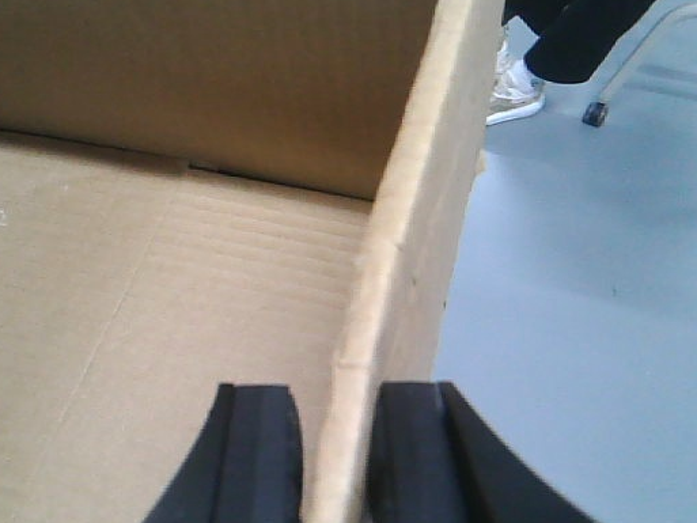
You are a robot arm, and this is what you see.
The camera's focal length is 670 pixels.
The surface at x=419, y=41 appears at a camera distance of 24.5 cm.
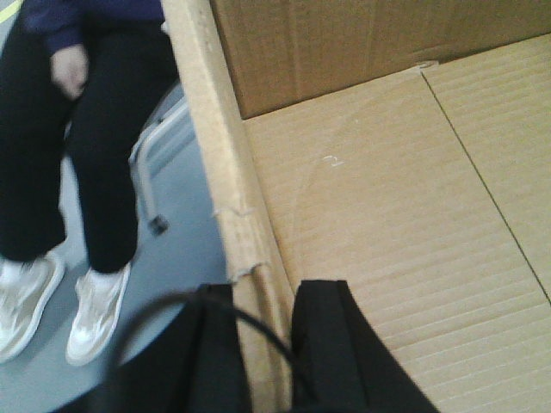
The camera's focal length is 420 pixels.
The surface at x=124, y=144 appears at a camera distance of 87.4 cm.
